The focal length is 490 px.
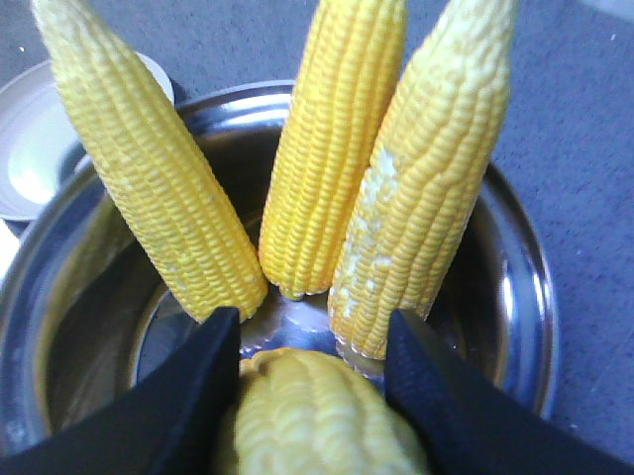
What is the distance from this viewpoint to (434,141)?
0.601ft

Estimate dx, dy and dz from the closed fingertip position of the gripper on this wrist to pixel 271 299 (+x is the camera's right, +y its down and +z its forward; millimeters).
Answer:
(-26, 16, 174)

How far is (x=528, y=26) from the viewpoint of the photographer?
48.0 cm

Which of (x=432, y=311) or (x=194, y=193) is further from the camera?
(x=432, y=311)

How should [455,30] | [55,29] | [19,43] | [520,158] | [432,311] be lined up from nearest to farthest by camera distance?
[455,30] < [55,29] < [432,311] < [520,158] < [19,43]

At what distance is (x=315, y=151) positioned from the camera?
226mm

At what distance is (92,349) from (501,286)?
202mm

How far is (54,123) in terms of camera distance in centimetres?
47.1

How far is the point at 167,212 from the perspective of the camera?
0.760 feet

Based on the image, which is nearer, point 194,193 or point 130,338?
point 194,193

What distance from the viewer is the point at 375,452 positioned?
0.083 m

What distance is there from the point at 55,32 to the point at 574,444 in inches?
8.81

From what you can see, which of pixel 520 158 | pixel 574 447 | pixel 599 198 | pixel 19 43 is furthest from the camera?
pixel 19 43

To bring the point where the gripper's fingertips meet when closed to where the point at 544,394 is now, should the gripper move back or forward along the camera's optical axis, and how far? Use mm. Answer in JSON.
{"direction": "forward", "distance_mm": 55}

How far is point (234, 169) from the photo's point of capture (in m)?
0.288

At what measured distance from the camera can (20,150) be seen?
1.502ft

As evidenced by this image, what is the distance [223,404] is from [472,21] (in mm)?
146

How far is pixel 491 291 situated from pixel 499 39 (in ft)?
0.342

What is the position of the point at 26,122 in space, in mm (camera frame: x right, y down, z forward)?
(-275, -96, 474)

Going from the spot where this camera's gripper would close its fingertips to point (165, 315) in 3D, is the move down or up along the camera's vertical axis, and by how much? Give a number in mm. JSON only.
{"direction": "down", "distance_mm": 26}

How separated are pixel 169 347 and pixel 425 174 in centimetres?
18.7

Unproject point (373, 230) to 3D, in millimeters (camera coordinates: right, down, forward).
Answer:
(26, 3, 217)

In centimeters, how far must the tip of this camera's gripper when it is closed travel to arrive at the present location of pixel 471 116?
10.3

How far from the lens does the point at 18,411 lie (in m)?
0.199

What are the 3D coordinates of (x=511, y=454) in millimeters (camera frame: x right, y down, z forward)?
(25, 30, 64)

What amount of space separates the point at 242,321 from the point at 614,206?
28.5 centimetres

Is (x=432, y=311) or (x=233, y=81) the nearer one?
(x=432, y=311)
